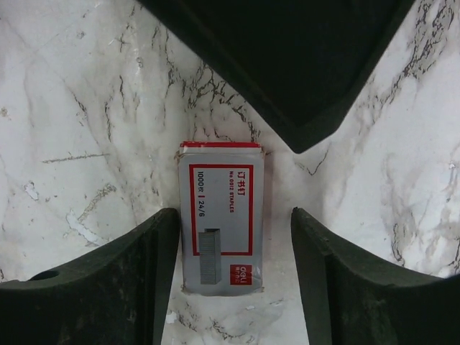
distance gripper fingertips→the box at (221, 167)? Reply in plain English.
The gap is 2.9cm.

